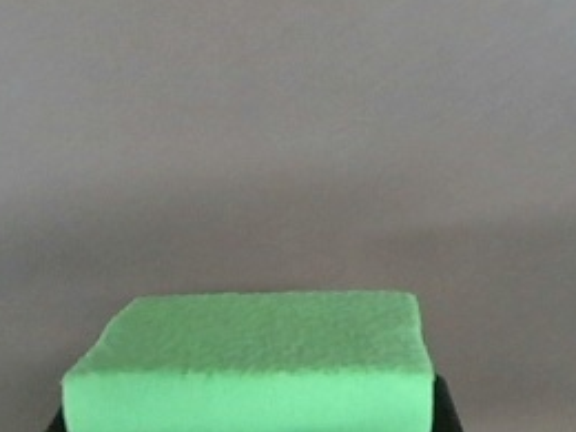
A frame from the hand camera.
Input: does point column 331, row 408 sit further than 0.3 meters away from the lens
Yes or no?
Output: no
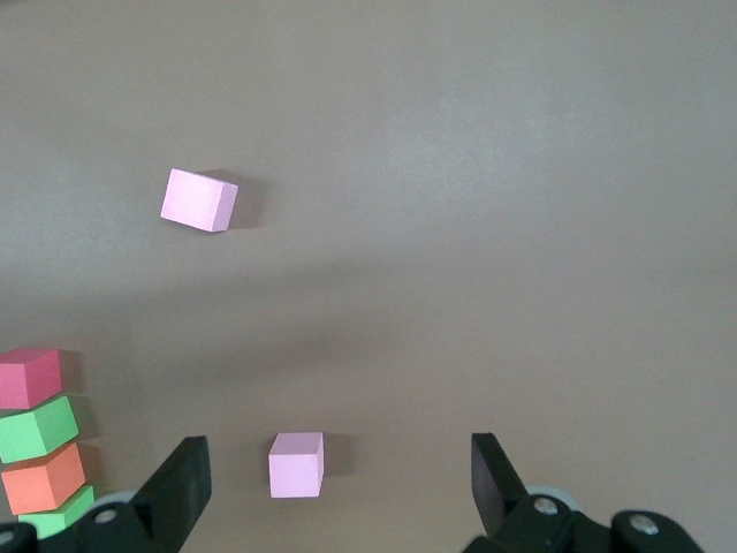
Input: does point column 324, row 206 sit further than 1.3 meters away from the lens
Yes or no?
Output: no
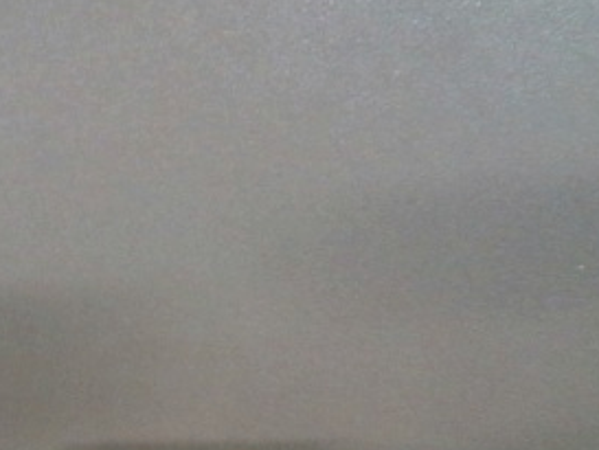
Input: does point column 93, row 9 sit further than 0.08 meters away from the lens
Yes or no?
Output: yes
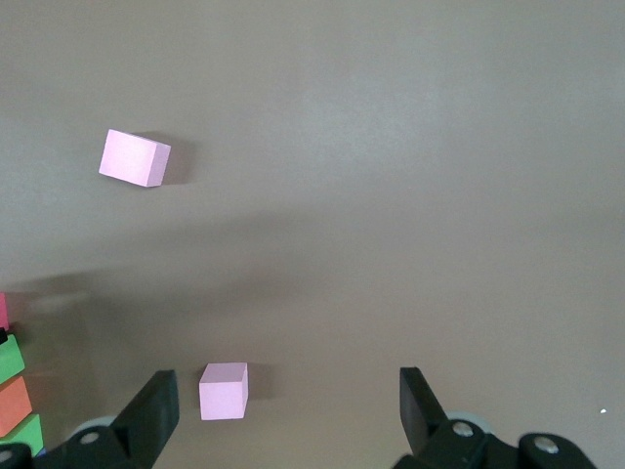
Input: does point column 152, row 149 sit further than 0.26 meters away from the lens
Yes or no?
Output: yes
